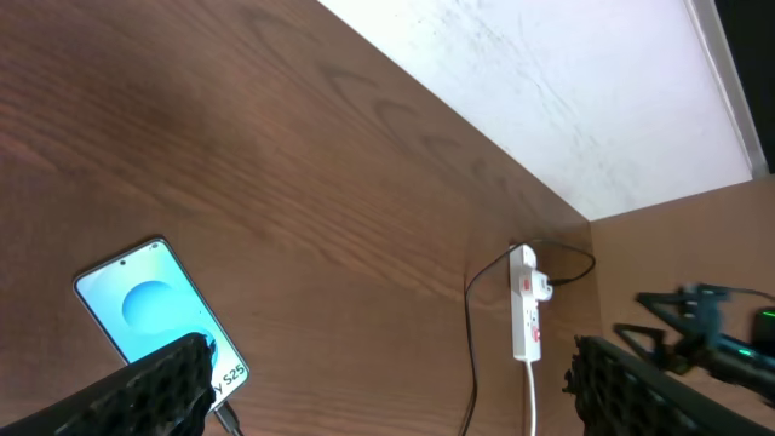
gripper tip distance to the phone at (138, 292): 29 cm
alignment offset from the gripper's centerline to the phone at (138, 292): left by 20 cm and down by 11 cm
